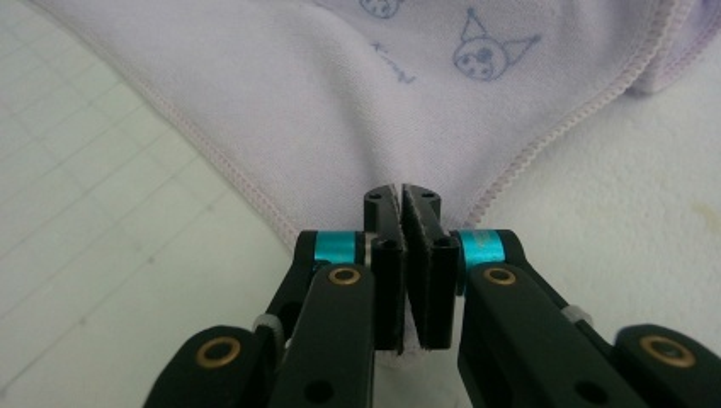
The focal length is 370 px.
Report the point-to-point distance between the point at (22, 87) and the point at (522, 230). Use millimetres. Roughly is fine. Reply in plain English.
Straight line: 208 mm.
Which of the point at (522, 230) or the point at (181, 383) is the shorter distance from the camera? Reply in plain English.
Looks like the point at (181, 383).
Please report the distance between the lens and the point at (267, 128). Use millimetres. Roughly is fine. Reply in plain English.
Approximately 130 mm.
